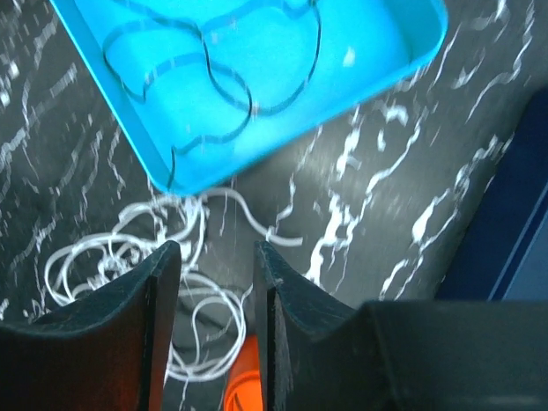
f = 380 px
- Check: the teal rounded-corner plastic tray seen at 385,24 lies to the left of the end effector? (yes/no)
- no
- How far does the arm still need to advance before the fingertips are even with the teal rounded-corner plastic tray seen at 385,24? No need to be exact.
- 0.17m
